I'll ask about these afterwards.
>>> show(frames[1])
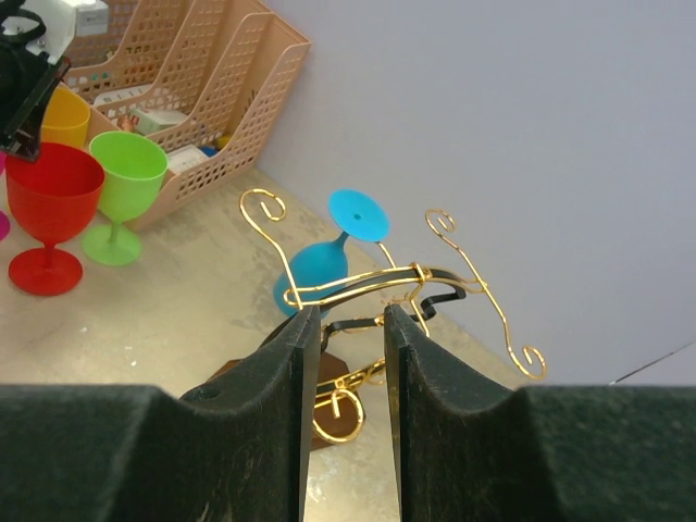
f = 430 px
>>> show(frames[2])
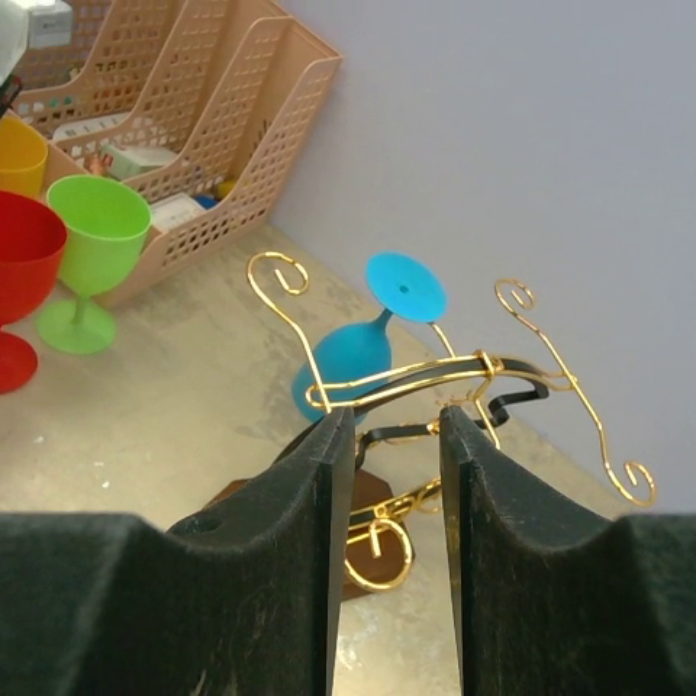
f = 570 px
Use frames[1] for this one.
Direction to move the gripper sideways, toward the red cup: left.
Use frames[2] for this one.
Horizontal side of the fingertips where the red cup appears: left
